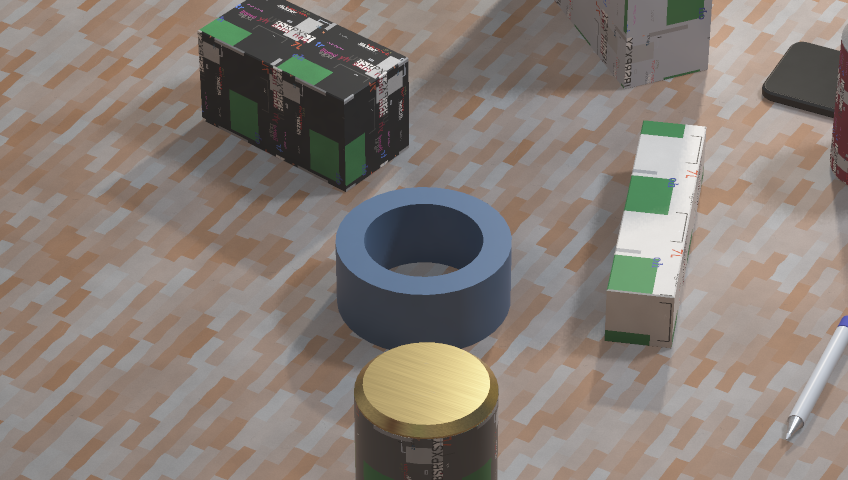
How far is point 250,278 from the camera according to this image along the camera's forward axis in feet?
6.684

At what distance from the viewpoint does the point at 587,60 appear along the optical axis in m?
2.235

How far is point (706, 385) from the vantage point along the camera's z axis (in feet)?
6.403

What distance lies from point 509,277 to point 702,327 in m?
0.127

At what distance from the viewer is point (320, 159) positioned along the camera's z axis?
211.1 cm

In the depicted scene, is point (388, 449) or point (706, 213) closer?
point (388, 449)

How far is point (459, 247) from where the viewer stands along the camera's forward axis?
2.033 m

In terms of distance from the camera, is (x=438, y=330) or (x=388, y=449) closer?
(x=388, y=449)

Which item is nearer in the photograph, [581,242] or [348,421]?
[348,421]

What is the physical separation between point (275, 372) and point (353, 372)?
1.92 inches

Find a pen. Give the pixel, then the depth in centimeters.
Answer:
(818,378), 194.0 centimeters

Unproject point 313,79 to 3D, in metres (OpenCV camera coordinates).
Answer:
(-0.073, -0.107, 2.083)

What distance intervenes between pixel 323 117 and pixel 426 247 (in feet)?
0.390

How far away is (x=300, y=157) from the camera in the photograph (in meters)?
2.124

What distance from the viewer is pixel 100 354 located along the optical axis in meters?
1.976

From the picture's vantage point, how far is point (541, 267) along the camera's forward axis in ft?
6.712

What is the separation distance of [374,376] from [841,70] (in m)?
0.731

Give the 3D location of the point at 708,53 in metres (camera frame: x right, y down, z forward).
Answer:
(0.201, -0.132, 2.216)
